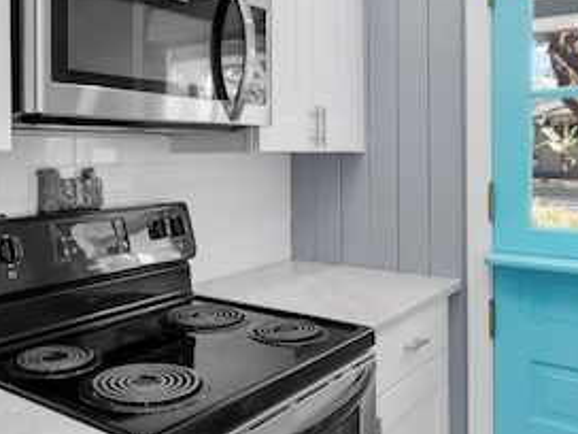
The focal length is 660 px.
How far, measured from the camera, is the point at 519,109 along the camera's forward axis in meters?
2.17

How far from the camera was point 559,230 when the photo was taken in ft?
7.10

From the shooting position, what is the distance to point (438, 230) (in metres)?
2.34

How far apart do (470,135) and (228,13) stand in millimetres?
1017

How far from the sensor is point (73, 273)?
156 centimetres

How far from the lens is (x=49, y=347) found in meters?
1.42

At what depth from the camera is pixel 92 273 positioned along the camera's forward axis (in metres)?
1.61

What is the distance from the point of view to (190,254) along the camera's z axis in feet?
6.34

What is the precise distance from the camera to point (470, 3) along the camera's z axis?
86.2 inches

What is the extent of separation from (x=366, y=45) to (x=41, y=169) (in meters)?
1.33

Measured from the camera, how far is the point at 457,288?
90.6 inches

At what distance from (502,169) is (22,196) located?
149cm

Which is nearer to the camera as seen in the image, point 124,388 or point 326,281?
point 124,388

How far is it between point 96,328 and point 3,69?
0.74 m

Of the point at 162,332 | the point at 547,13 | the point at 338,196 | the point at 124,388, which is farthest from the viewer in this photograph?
the point at 338,196

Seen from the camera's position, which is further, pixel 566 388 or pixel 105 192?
pixel 566 388

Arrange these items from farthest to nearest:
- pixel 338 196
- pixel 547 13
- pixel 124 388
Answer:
pixel 338 196 > pixel 547 13 > pixel 124 388

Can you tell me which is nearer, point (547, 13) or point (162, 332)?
point (162, 332)

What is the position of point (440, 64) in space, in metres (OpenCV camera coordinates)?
(0.50, -0.52, 2.28)

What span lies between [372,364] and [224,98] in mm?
751

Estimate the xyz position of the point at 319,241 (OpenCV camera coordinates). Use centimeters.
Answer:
(10, 9, 257)

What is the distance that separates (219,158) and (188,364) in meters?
0.95

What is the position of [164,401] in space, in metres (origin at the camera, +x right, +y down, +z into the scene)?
(-0.22, 0.32, 1.16)
